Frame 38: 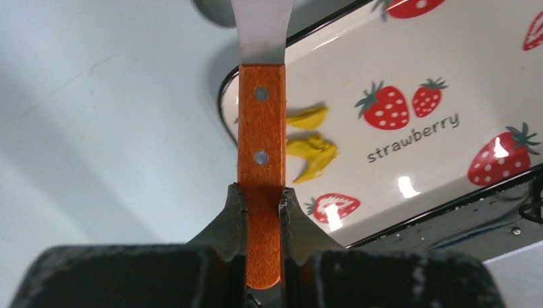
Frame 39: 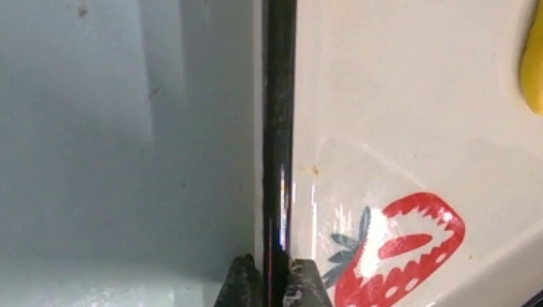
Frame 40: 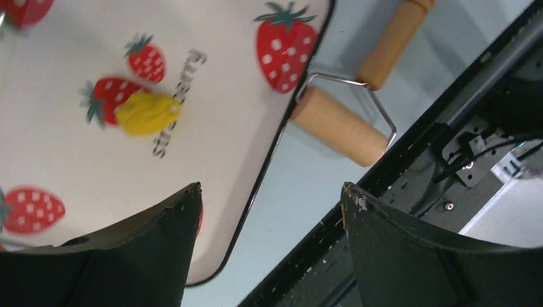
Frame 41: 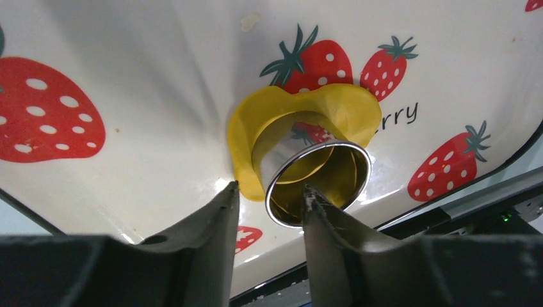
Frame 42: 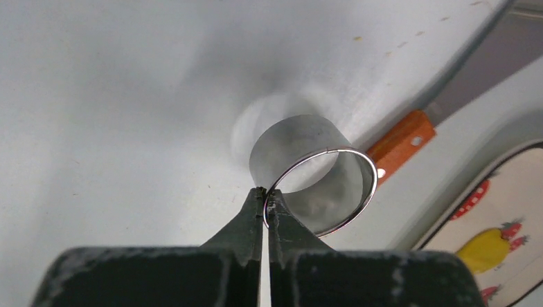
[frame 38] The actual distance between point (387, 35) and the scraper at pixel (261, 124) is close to 23 centimeters.
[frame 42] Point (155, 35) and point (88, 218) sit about 11 centimeters from each other.
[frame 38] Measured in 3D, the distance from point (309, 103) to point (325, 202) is 13 centimeters.
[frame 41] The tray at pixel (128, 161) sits 15 centimeters from the camera.
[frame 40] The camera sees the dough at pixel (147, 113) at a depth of 24 centimeters.
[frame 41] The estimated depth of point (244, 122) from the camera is 15 centimeters.
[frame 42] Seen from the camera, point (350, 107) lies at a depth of 18 centimeters.
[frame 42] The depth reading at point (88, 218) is 17 centimeters.
